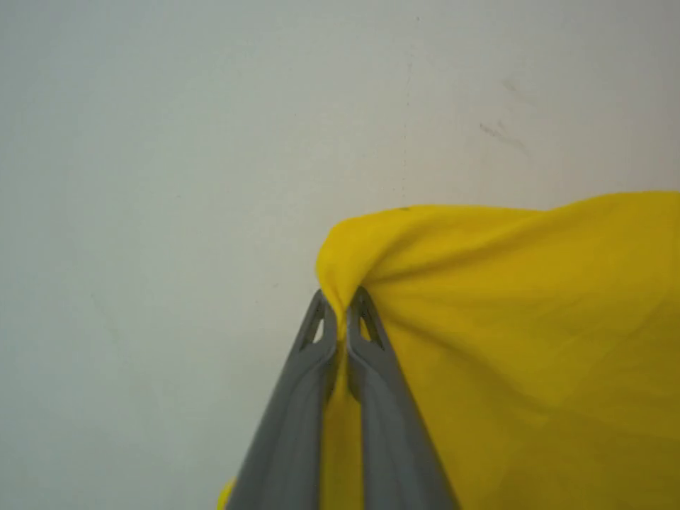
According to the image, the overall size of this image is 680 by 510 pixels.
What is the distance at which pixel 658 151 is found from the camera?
0.608 ft

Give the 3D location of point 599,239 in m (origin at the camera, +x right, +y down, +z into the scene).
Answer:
(0.124, -0.008, 0.161)

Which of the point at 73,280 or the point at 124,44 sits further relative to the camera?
the point at 73,280

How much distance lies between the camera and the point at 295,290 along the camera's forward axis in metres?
0.207

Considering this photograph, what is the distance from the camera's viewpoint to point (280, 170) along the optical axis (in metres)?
0.187

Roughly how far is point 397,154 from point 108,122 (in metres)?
0.152

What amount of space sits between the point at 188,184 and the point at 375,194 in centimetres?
10.1

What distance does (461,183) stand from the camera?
192 mm

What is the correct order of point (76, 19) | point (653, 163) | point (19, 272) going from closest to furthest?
point (76, 19) < point (653, 163) < point (19, 272)

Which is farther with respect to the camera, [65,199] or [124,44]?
[65,199]

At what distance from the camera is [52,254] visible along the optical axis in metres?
0.208

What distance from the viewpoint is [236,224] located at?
0.194 meters

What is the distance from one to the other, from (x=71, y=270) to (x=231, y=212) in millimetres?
104

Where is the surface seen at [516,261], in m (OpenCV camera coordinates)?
(0.081, 0.003, 0.158)

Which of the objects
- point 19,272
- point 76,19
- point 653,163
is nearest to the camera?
point 76,19

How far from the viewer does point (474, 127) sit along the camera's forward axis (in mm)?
180

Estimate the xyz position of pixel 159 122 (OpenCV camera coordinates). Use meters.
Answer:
(-0.094, -0.069, 0.184)

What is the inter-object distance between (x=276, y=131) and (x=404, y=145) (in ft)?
0.220

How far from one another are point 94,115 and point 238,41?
8.5cm

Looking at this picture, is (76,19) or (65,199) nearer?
(76,19)

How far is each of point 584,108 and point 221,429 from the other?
260 mm

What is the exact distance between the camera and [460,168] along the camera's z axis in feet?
0.614

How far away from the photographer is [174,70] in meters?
0.177
